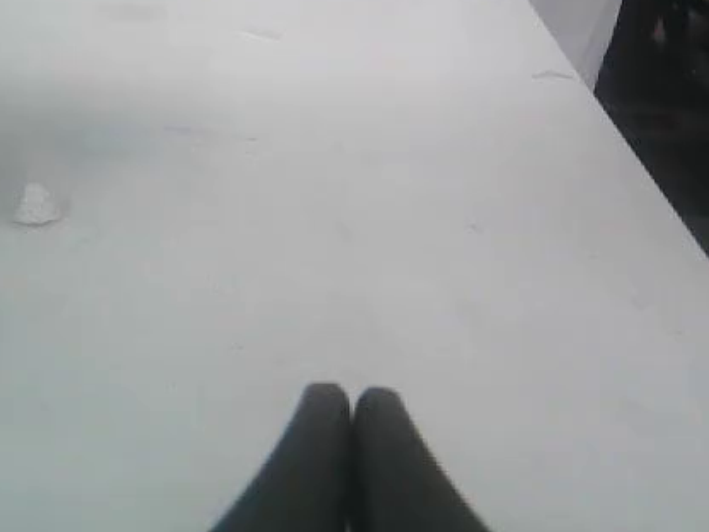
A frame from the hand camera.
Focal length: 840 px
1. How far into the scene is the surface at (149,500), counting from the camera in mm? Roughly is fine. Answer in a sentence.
Judging by eye, the surface at (149,500) is 292 millimeters from the camera.
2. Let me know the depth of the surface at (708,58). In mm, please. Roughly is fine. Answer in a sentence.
The surface at (708,58) appears at a camera distance of 2299 millimeters.
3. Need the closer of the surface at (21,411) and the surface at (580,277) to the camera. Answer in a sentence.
Comparing how far the surface at (21,411) and the surface at (580,277) are from the camera, the nearer is the surface at (21,411).
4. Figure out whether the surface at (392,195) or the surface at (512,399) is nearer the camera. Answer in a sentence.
In the depth comparison of the surface at (512,399) and the surface at (392,195), the closer one is the surface at (512,399).
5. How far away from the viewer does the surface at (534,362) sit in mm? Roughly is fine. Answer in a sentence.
The surface at (534,362) sits 363 millimeters from the camera.
